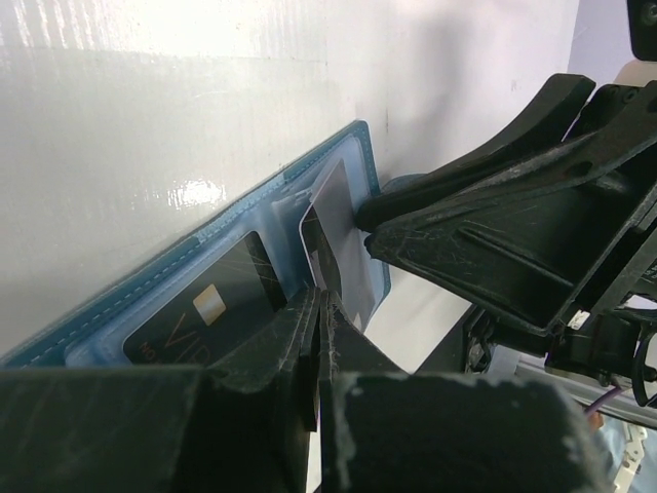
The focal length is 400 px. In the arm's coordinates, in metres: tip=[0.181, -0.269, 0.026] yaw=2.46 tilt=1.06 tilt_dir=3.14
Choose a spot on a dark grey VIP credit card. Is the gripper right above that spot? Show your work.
Dark grey VIP credit card: at (236, 297)
Where the gripper would land: (289, 284)
Gap right in the image: about -0.027 m
Gap up in the image: about 0.004 m
Image right, in the arm's axes = (cos(yaw), sin(yaw)) = (cos(2.46), sin(2.46)) = (-0.777, 0.630)
Image up, in the arm's axes = (-sin(yaw), cos(yaw)) = (-0.630, -0.777)
Move = gap right * image right + gap up * image up = -0.027 * (-0.777, 0.630) + 0.004 * (-0.630, -0.777) = (0.018, -0.020) m
Goal = tip + move = (0.181, -0.269) + (0.018, -0.020) = (0.199, -0.289) m
Length of the move = sqrt(0.018^2 + (-0.020)^2) = 0.027 m
Lined up (within 0.02 m)? 0.027 >= 0.02, so no
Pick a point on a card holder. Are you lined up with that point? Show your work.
Card holder: at (257, 230)
Where the gripper would land: (289, 284)
Gap right in the image: about -0.014 m
Gap up in the image: about 0.025 m
Image right, in the arm's axes = (cos(yaw), sin(yaw)) = (cos(2.46), sin(2.46)) = (-0.777, 0.630)
Image up, in the arm's axes = (-sin(yaw), cos(yaw)) = (-0.630, -0.777)
Move = gap right * image right + gap up * image up = -0.014 * (-0.777, 0.630) + 0.025 * (-0.630, -0.777) = (-0.005, -0.028) m
Goal = tip + move = (0.181, -0.269) + (-0.005, -0.028) = (0.176, -0.297) m
Length of the move = sqrt((-0.005)^2 + (-0.028)^2) = 0.028 m
Lined up (within 0.02 m)? 0.028 >= 0.02, so no
